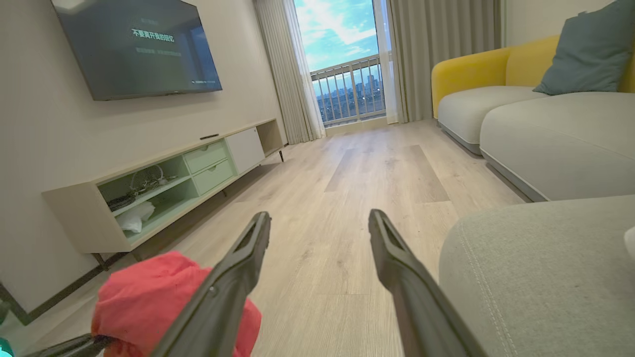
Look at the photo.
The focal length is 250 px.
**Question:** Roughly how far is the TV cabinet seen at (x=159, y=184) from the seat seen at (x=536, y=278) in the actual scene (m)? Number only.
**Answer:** 1.64

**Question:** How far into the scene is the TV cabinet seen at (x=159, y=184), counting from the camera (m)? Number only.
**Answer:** 1.43

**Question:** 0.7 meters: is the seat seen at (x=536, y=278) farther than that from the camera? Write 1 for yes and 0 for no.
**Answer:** 0

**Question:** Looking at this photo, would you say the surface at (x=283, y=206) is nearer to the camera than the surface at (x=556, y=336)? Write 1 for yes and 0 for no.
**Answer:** 0

